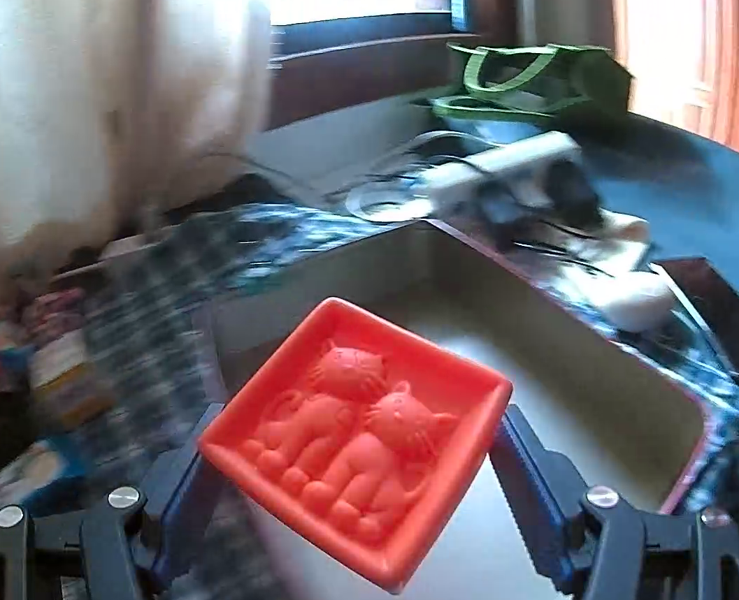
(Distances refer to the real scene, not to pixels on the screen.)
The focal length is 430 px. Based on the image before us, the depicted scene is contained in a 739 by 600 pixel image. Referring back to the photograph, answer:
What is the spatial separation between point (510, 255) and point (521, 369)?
0.19m

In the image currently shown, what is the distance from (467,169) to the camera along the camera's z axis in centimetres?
42.7

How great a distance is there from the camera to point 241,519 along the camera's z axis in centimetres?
19.1

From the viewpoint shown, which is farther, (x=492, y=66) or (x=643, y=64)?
(x=643, y=64)

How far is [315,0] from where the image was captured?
2.353 feet

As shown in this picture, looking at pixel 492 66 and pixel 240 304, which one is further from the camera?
pixel 492 66

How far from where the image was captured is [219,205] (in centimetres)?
51.5

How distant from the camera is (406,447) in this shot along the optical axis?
0.09 m

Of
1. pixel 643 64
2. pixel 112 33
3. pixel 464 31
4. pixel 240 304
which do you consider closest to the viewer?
pixel 240 304

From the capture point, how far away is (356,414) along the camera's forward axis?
92 mm

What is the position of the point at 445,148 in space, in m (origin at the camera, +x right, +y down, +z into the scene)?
(0.120, -0.239, 0.643)

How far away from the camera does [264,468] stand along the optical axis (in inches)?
3.26

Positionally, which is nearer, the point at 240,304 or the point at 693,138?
the point at 240,304

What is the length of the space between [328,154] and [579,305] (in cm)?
53.1

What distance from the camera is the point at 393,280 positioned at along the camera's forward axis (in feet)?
1.06

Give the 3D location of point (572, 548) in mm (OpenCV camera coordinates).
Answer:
(38, 46, 64)

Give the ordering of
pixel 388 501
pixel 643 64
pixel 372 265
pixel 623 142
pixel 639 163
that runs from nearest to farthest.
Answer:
pixel 388 501 < pixel 372 265 < pixel 639 163 < pixel 623 142 < pixel 643 64

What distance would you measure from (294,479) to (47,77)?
1.576 feet

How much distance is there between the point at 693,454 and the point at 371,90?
757 millimetres

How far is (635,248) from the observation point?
37.5 cm

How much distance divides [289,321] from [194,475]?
0.705 ft

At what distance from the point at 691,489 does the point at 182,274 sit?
436 mm

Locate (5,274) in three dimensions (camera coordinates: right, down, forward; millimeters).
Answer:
(-431, -29, 373)
